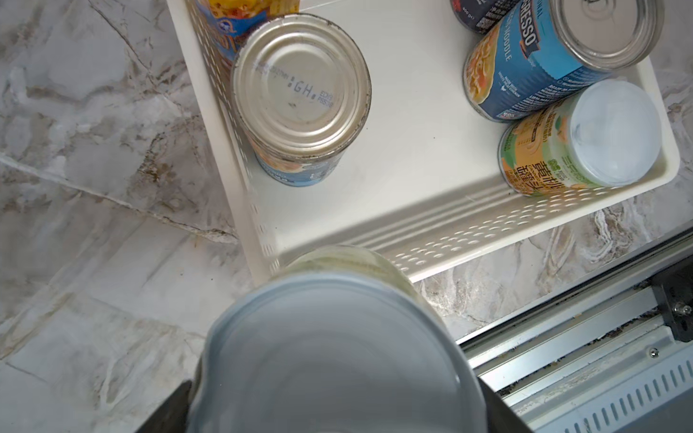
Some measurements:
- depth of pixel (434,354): 0.075 m
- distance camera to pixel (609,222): 0.352 m
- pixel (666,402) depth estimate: 0.356 m
